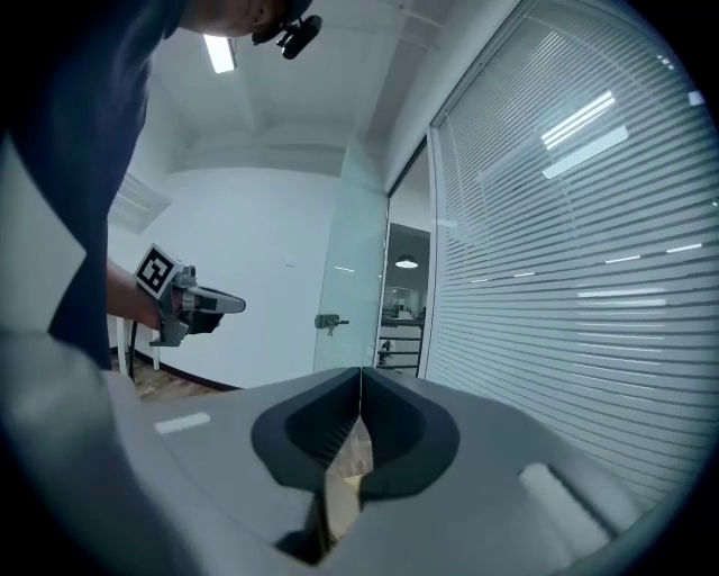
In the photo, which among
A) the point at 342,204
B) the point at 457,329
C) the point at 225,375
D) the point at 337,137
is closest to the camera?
the point at 457,329

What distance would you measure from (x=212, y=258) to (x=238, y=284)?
1.468ft

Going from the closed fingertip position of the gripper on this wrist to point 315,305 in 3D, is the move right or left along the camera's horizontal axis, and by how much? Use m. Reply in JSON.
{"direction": "left", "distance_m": 0.469}

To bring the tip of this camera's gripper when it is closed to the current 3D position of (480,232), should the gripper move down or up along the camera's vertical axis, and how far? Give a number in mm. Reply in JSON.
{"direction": "up", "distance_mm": 259}

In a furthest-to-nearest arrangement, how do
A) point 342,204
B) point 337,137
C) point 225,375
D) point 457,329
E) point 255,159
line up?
point 337,137, point 255,159, point 225,375, point 342,204, point 457,329

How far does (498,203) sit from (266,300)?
1878 millimetres

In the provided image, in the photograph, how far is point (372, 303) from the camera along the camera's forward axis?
61.15 inches

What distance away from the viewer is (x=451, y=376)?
59.6cm

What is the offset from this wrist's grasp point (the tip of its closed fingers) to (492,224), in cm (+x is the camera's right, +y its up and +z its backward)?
(48.5, 27.5, -40.4)

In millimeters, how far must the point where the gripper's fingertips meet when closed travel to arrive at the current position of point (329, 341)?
894

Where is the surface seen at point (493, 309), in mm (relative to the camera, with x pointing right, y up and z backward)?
(439, -83, -479)

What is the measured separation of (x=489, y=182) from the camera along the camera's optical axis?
0.514 metres

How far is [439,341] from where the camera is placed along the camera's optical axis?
70.8 cm

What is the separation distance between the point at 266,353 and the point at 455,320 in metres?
1.713

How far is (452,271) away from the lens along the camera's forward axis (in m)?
0.701

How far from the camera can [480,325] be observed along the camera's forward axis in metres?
0.521

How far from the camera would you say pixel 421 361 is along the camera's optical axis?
78.8 cm

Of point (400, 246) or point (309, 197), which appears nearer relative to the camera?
point (309, 197)

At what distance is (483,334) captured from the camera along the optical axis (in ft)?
1.640

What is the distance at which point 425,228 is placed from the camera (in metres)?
2.197

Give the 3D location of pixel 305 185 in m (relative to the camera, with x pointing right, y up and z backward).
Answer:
(-0.661, 1.156, -1.738)

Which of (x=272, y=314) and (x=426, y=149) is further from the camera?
(x=272, y=314)

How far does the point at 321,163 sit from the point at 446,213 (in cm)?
192.5

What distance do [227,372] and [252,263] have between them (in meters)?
1.206

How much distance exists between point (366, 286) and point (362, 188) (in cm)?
78.3

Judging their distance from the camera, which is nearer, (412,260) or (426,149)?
(426,149)

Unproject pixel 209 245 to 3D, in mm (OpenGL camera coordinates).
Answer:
(-1690, 434, -1474)
